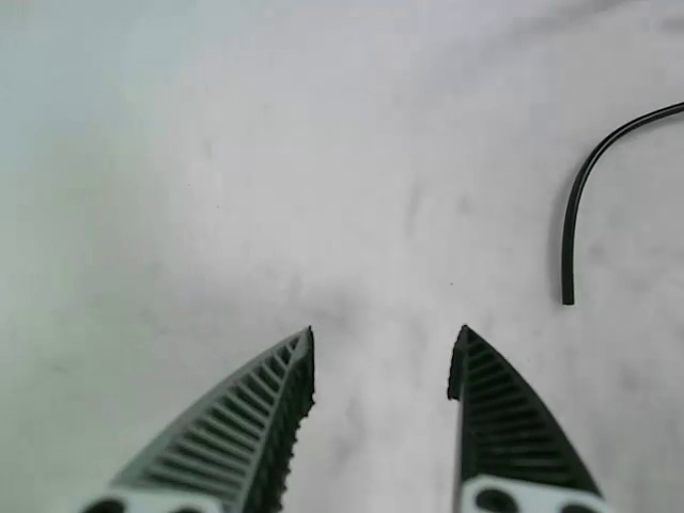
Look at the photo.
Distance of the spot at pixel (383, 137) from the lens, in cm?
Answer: About 16.9 centimeters.
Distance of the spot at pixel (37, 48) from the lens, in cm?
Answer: About 19.2 centimeters.
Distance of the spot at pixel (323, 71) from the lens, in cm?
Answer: About 17.6 centimeters.
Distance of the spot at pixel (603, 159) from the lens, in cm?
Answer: About 16.0 centimeters.
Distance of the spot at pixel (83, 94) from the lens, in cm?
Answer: About 18.6 centimeters.
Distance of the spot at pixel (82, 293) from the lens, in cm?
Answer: About 17.2 centimeters.
